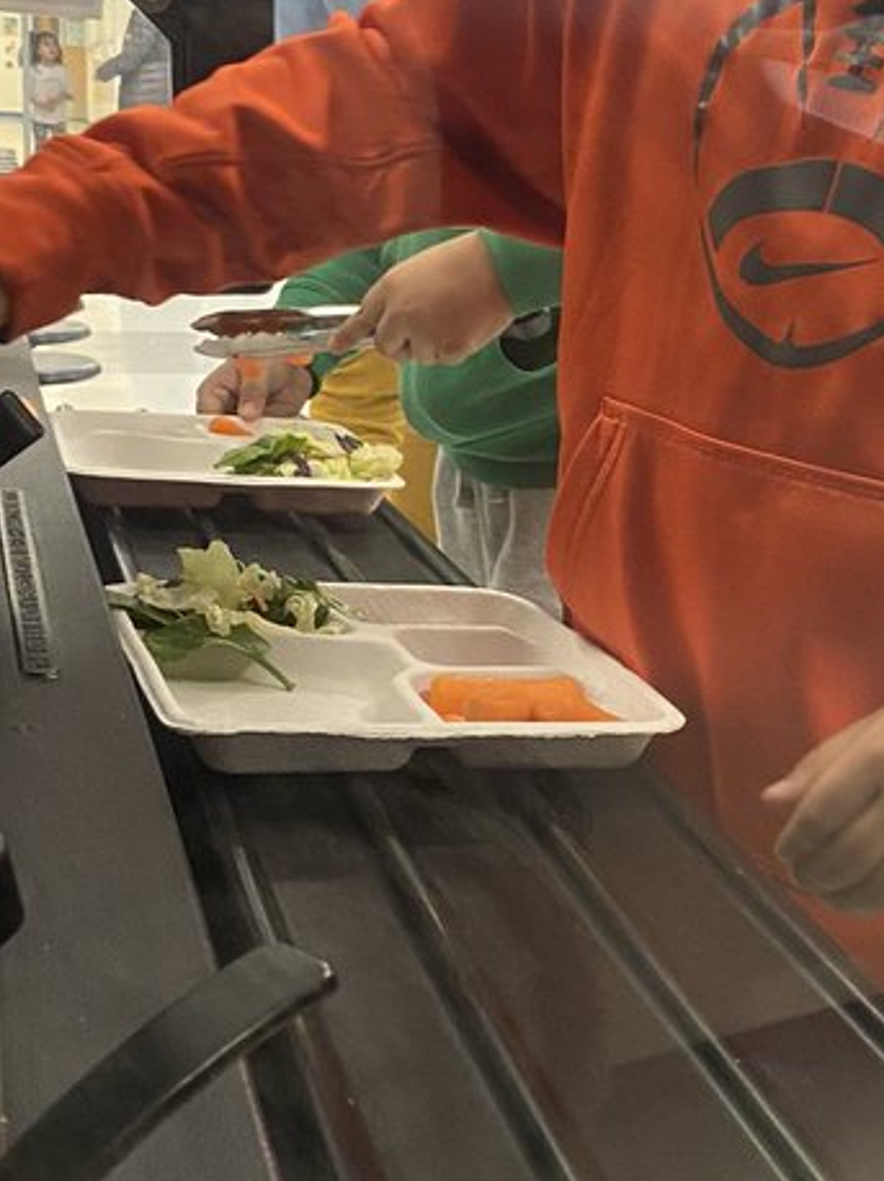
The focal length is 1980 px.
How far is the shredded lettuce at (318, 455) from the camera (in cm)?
137.7
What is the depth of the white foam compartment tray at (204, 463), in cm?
135.6
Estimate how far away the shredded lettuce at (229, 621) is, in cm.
99.3
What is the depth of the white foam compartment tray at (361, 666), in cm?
88.6
